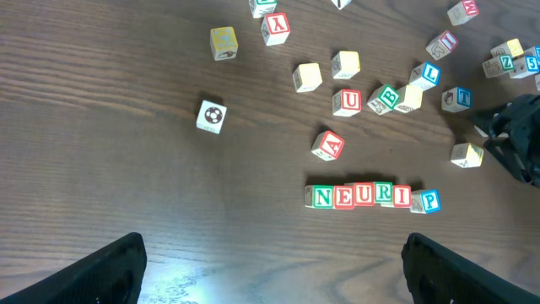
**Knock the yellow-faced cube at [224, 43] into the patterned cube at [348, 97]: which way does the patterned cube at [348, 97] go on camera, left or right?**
Right

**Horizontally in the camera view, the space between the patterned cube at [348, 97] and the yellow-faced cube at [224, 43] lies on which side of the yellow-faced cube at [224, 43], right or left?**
Right

